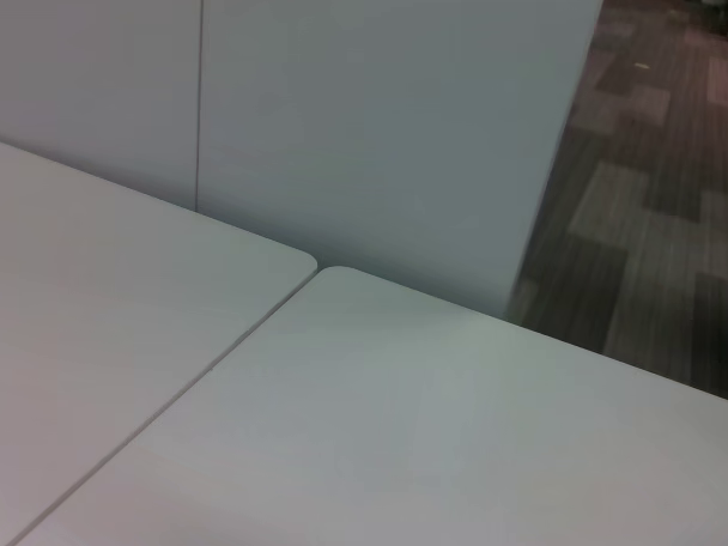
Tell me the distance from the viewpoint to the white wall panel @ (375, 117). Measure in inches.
29.7
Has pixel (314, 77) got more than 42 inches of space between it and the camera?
no
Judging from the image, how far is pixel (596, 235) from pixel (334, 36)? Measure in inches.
84.8
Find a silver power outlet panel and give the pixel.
not in frame
